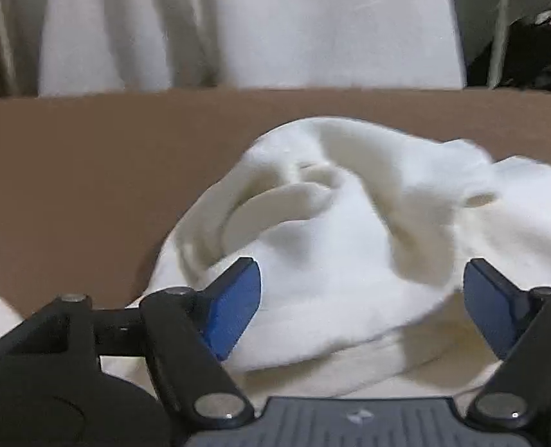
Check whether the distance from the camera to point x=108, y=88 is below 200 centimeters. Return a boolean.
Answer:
true
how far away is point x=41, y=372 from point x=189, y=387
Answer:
2.6 centimeters
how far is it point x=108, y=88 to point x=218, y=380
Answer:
91.1 centimeters
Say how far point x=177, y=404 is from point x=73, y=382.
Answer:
1.7 centimeters
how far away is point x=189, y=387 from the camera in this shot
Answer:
7.3 centimeters
